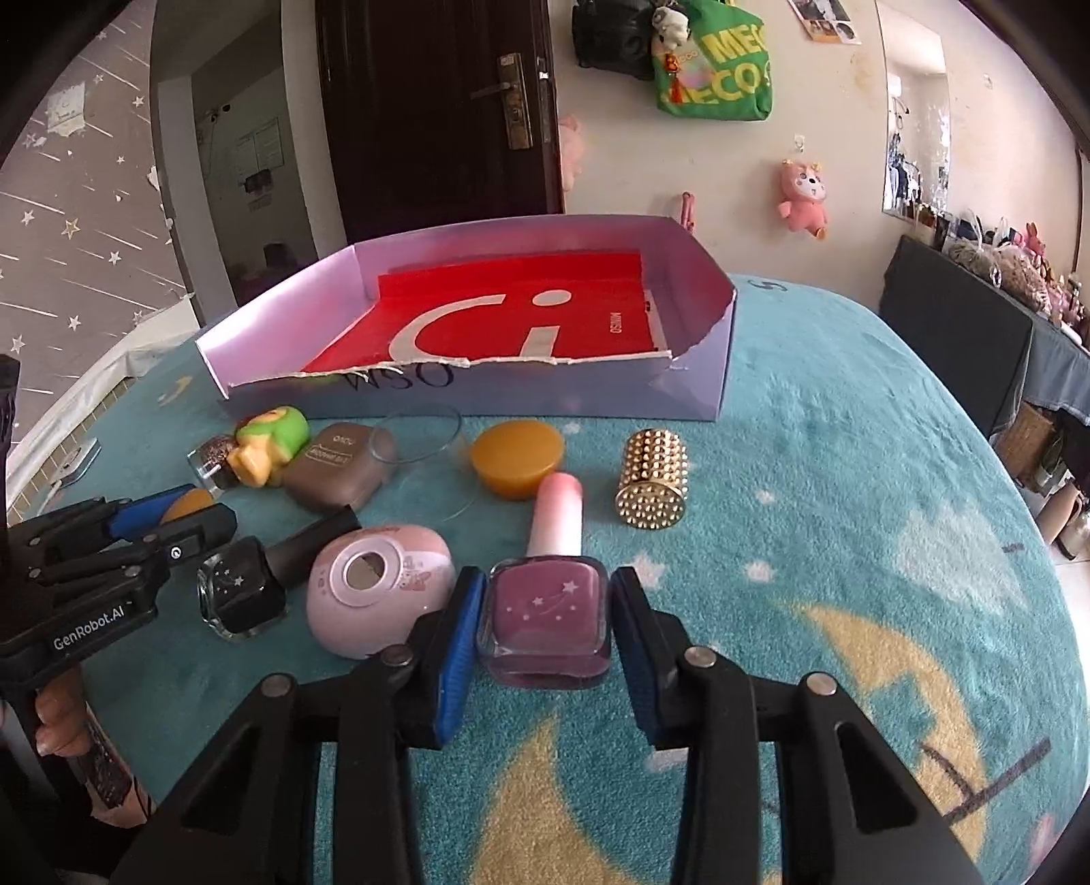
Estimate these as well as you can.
Edge to edge, how wide is the pink nail polish bottle (cm)? A rough figure will do. 3 centimetres
What's the distance from my viewpoint to the pink nail polish bottle (cm)? A rough figure will do. 10 centimetres
